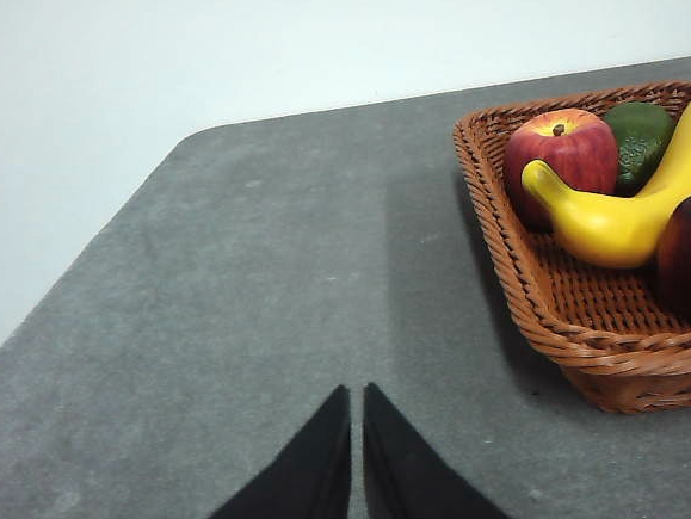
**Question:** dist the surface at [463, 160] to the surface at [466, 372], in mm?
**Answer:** Somewhere around 151 millimeters.

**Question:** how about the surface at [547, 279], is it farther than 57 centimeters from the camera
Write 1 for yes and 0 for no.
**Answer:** 0

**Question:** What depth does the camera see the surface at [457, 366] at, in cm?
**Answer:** 28.5 centimeters, roughly.

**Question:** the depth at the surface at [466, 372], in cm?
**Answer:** Around 28.1 centimeters.

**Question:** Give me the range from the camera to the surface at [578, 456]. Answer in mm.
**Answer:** Maybe 229 millimeters.

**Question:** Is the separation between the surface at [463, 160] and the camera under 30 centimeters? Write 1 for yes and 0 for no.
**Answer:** 0

